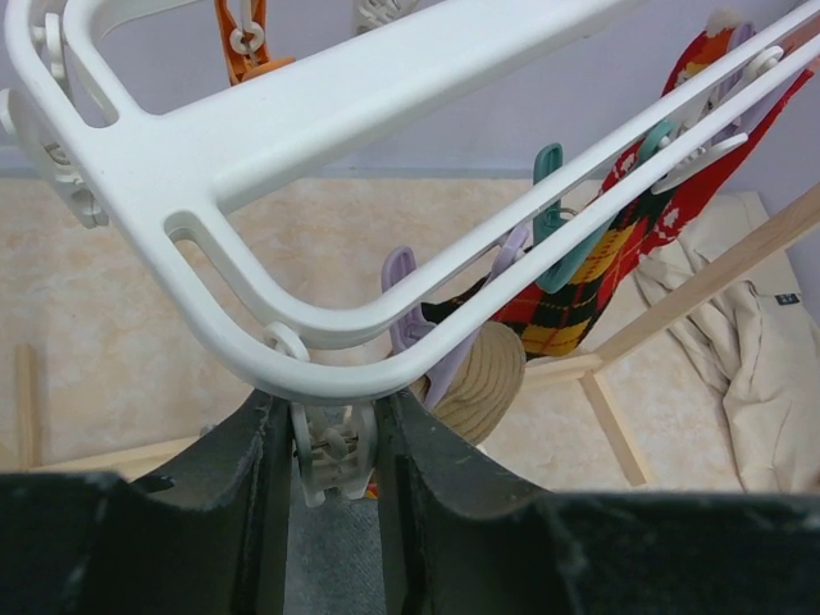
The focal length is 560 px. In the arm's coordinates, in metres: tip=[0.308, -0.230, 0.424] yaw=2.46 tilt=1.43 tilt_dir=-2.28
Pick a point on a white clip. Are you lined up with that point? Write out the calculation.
White clip: at (335, 459)
Where the gripper would land if lowered vertically: (249, 567)
Offset right in the image ~ -0.002 m
Offset up in the image ~ -0.023 m (as if seen from straight overhead; perspective puts the point's pixel above the landing spot)
Image right, in the arm's axes = (cos(yaw), sin(yaw)) = (cos(2.46), sin(2.46)) = (-0.777, 0.630)
Image up, in the arm's axes = (-sin(yaw), cos(yaw)) = (-0.630, -0.777)
Move = offset right * image right + offset up * image up = -0.002 * (-0.777, 0.630) + (-0.023) * (-0.630, -0.777) = (0.016, 0.017) m
New position = tip + move = (0.308, -0.230) + (0.016, 0.017) = (0.324, -0.213) m
Distance to move = sqrt(0.016**2 + 0.017**2) = 0.023 m
Lined up (within 0.02 m)? 0.023 >= 0.02, so no
